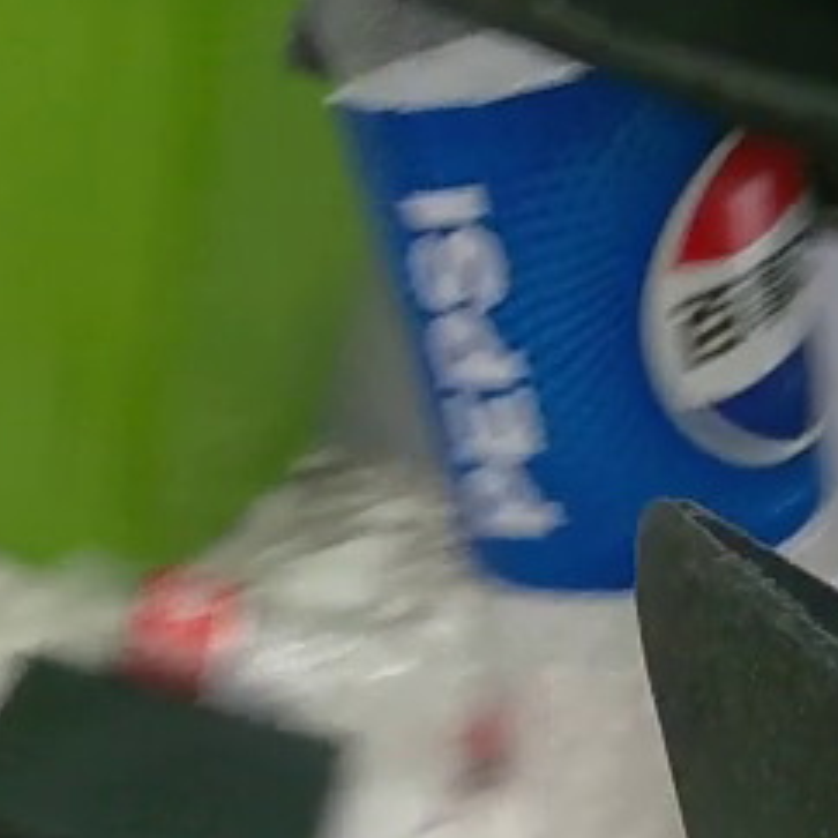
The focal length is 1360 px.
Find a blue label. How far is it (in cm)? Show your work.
Pixel: (597, 254)
Edges: (421, 359), (807, 248)
Size in pixels = √((807 - 421)² + (359 - 248)²) = 402 px
Real size ≈ 5.4 cm
Depth = focal length × real size / size in pixels = 1360 × 5.4 / 402 = 18.3 cm
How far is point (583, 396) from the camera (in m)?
0.184
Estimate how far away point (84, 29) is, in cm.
53.9
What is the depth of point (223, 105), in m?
0.586
